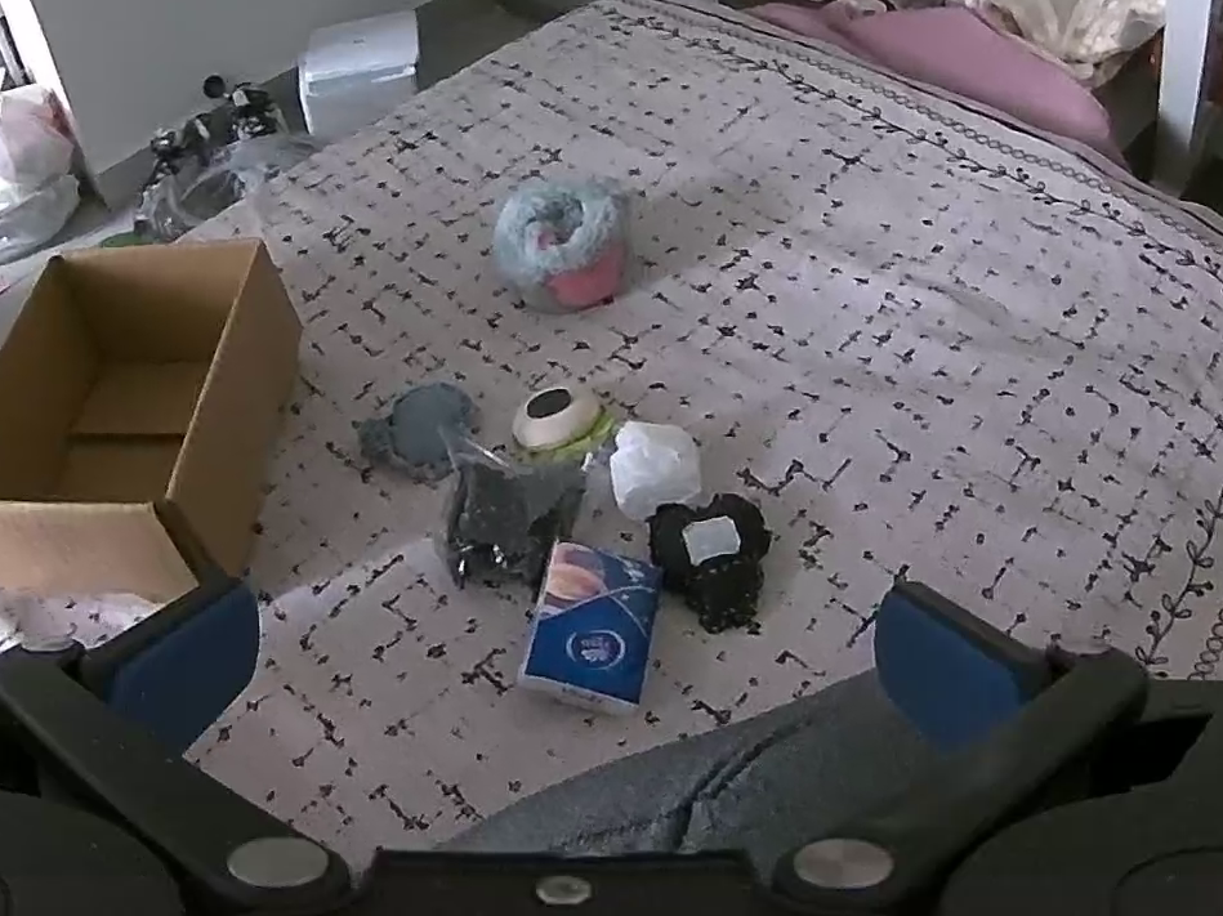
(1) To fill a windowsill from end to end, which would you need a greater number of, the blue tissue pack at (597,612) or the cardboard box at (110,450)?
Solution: the blue tissue pack
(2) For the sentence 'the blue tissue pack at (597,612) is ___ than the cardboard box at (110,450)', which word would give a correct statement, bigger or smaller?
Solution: smaller
